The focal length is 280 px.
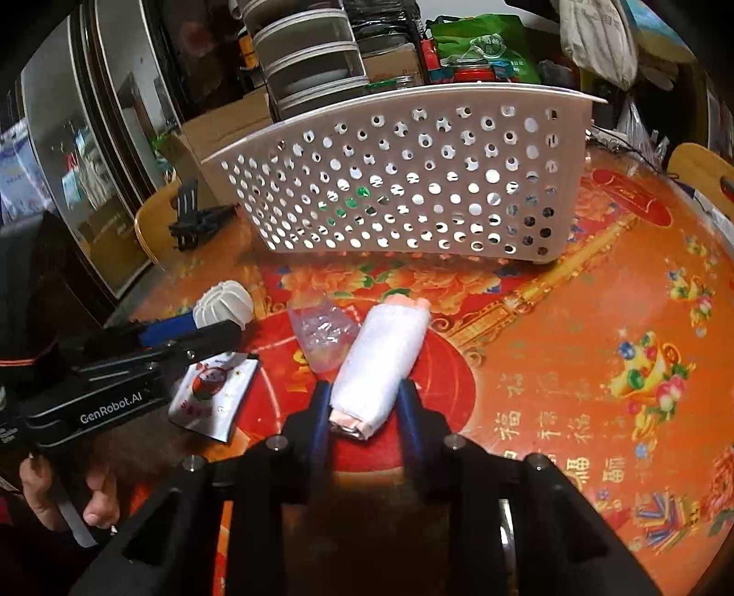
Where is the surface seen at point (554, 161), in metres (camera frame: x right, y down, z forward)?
(0.101, -0.082, 0.108)

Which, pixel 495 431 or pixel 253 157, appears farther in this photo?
pixel 253 157

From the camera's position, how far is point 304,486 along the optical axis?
63 mm

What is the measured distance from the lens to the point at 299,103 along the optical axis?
492 mm

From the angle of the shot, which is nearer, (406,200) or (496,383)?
(496,383)

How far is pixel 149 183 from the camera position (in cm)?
63.1

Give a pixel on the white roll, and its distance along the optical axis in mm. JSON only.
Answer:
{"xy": [383, 362], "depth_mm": 121}

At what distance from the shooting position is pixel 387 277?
210 mm

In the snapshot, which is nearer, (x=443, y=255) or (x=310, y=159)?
(x=310, y=159)

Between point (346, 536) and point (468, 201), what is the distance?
0.617 feet

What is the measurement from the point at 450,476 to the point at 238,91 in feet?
4.621

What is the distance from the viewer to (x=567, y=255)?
17.6 cm

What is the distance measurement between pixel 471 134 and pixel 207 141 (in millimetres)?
480

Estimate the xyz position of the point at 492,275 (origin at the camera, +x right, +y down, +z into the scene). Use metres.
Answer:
(0.091, -0.028, 0.183)

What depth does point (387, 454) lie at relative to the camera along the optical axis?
12.2 centimetres

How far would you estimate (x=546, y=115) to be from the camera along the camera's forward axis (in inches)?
3.51

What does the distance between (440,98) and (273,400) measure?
191 millimetres

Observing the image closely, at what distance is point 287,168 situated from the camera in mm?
170
